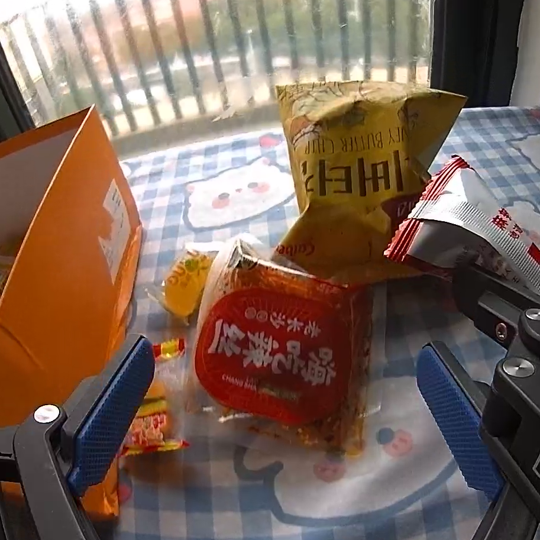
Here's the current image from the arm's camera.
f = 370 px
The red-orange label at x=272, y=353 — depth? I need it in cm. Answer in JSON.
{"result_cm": 17.7}
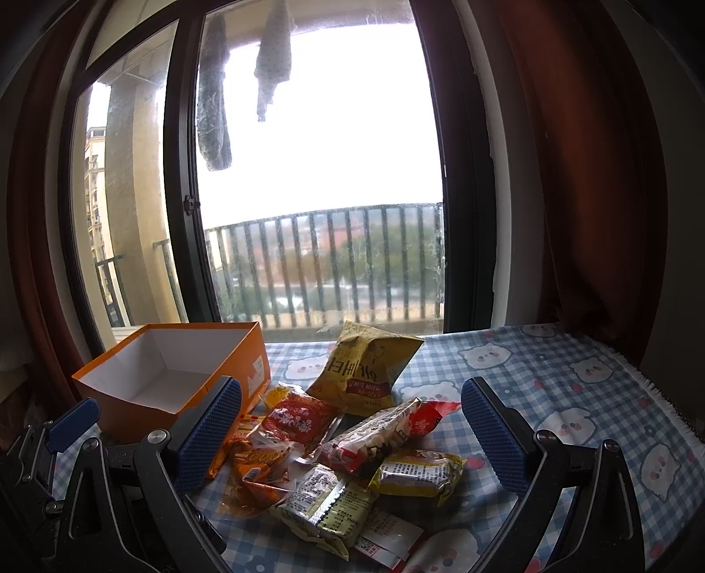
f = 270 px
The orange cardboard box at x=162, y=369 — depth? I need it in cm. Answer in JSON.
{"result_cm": 49.9}
